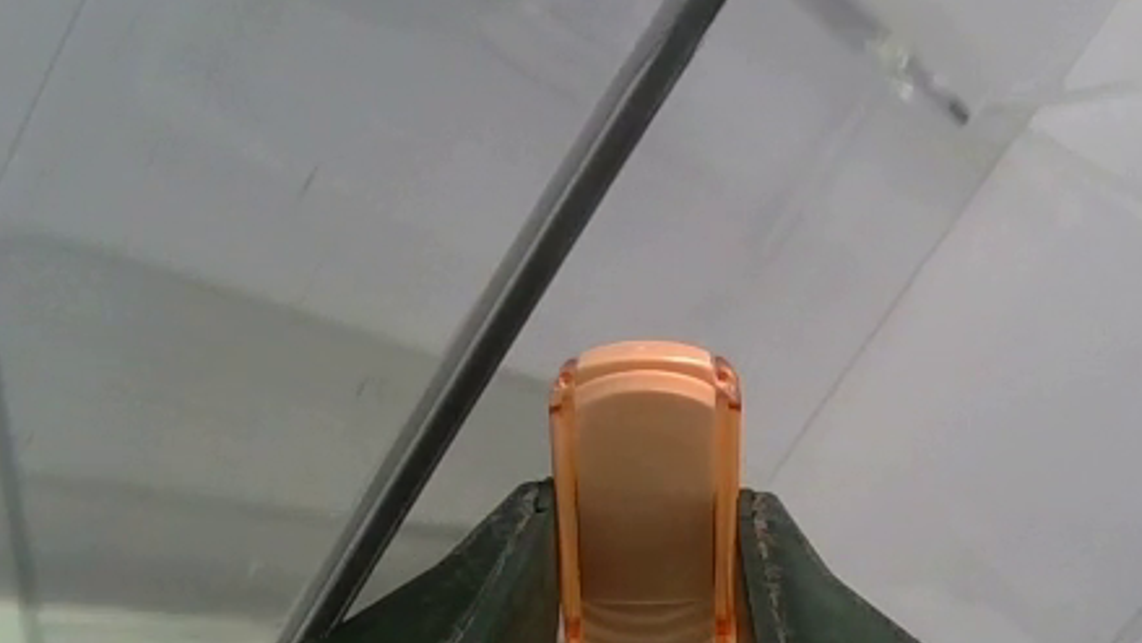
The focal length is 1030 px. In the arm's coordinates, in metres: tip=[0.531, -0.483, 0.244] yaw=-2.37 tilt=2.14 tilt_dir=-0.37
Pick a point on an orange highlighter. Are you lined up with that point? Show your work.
Orange highlighter: at (643, 412)
Where the gripper would land if lowered straight down: (649, 512)
Gap right in the picture: about -0.008 m
Gap up in the picture: about -0.009 m (measured parallel to the ground, though from here the point appears above the landing spot)
Picture right, in the arm's axes = (cos(yaw), sin(yaw)) = (cos(-2.37), sin(-2.37)) = (-0.717, -0.697)
Picture up, in the arm's axes = (-sin(yaw), cos(yaw)) = (0.697, -0.717)
Move = gap right * picture right + gap up * picture up = -0.008 * (-0.717, -0.697) + (-0.009) * (0.697, -0.717) = (-0.001, 0.012) m
Target = tip + move = (0.531, -0.483) + (-0.001, 0.012) = (0.530, -0.471) m
Length of the move = sqrt((-0.001)^2 + 0.012^2) = 0.012 m
Lined up (within 0.02 m)? 0.012 < 0.02, so yes
